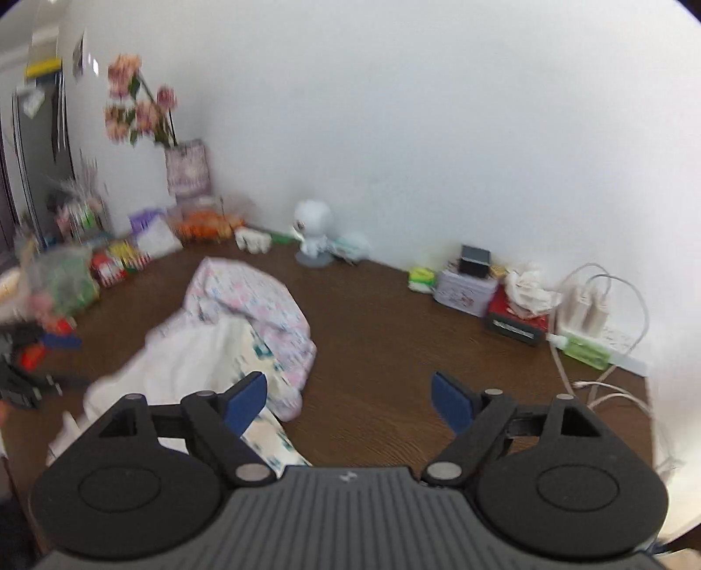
What's the depth of point (157, 540) in this frame? Tell me briefly.

Measured from the camera, point (157, 540) is 0.034 meters away.

Any idea how far point (157, 540) is from point (432, 295)? Use a full sentence.

The direct distance between point (157, 540) and point (432, 295) works out to 0.602 meters.

Which is the more faraway one, point (203, 164) or point (432, 295)? Use a full sentence.

When point (203, 164) and point (432, 295) are compared by camera distance, the farther is point (203, 164).

Please estimate how far point (336, 64) lies from point (600, 287). Tell me briefly.

The 3D distance between point (336, 64) and point (600, 287) comes to 0.665 meters.

What's the z-distance of point (561, 97) from the camera? Tell me briefly.

The camera depth at point (561, 97) is 0.392 meters.

How far is point (203, 164) located from point (561, 97)? Use a full sentence.

Point (561, 97) lies at a distance from point (203, 164) of about 0.889 meters.

Distance of point (600, 287) from the lens? Tell me briefly.

From the lens, point (600, 287) is about 0.454 meters away.

